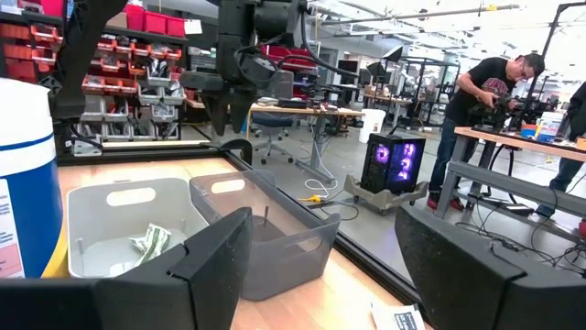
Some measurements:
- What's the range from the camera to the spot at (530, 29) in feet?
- 13.2 feet
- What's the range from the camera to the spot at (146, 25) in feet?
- 5.5 feet
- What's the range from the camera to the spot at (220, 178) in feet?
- 1.5 feet
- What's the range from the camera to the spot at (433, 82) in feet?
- 14.8 feet
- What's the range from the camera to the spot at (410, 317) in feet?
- 1.1 feet
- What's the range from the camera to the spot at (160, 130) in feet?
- 6.6 feet
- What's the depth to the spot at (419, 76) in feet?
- 14.8 feet
